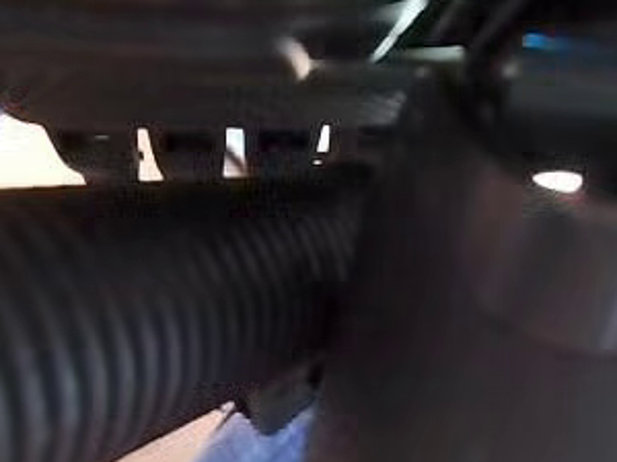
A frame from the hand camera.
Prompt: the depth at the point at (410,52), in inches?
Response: Somewhere near 2.5 inches.

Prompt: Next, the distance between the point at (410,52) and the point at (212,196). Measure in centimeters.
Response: It's about 2.3 centimeters.

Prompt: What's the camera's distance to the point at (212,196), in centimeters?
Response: About 6.3 centimeters.

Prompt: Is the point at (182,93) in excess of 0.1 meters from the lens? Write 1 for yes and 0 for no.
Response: 0

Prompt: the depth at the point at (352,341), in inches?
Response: 2.3 inches or so.

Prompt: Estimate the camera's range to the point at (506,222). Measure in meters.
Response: The camera is 0.046 meters from the point at (506,222).

